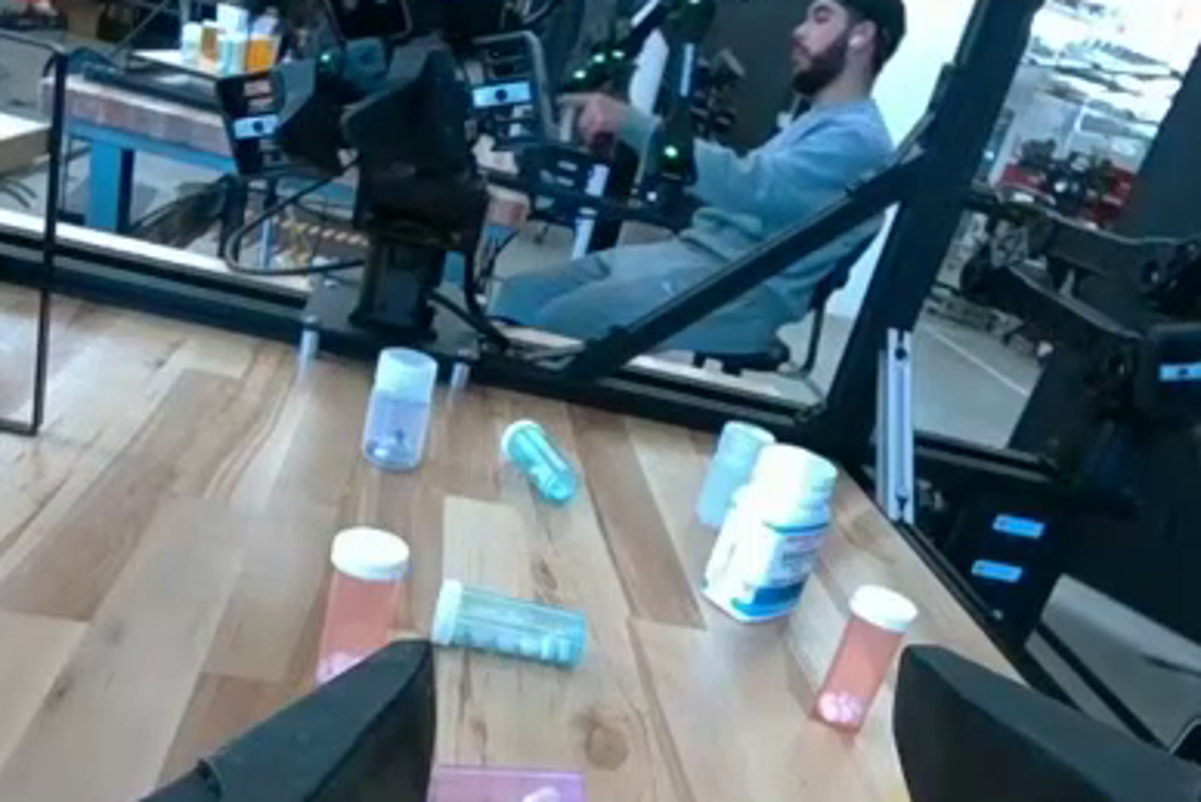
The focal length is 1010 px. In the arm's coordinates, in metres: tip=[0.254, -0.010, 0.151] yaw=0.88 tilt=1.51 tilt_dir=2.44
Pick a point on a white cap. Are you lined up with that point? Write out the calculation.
White cap: pixel (372, 555)
Spot straight below the gripper: below the picture
Gap right in the picture ≈ -0.063 m
Gap up in the picture ≈ 0.224 m
Picture right, in the arm's axes = (cos(yaw), sin(yaw)) = (cos(0.88), sin(0.88)) = (0.637, 0.771)
Picture up, in the arm's axes = (-sin(yaw), cos(yaw)) = (-0.771, 0.637)
Move = gap right * picture right + gap up * picture up = -0.063 * (0.637, 0.771) + 0.224 * (-0.771, 0.637) = (-0.213, 0.094) m
Target = tip + move = (0.254, -0.010) + (-0.213, 0.094) = (0.041, 0.084) m
Length of the move = sqrt((-0.213)^2 + 0.094^2) = 0.233 m
Lined up (within 0.02 m)? 0.233 >= 0.02, so no
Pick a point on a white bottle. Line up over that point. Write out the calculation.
White bottle: pixel (763, 555)
Spot straight below the gripper: below the picture
Gap right in the picture ≈ 0.109 m
Gap up in the picture ≈ 0.361 m
Picture right, in the arm's axes = (cos(yaw), sin(yaw)) = (cos(0.88), sin(0.88)) = (0.637, 0.771)
Picture up, in the arm's axes = (-sin(yaw), cos(yaw)) = (-0.771, 0.637)
Move = gap right * picture right + gap up * picture up = 0.109 * (0.637, 0.771) + 0.361 * (-0.771, 0.637) = (-0.209, 0.314) m
Target = tip + move = (0.254, -0.010) + (-0.209, 0.314) = (0.045, 0.304) m
Length of the move = sqrt((-0.209)^2 + 0.314^2) = 0.377 m
Already lined up (within 0.02 m)? 0.377 >= 0.02, so no
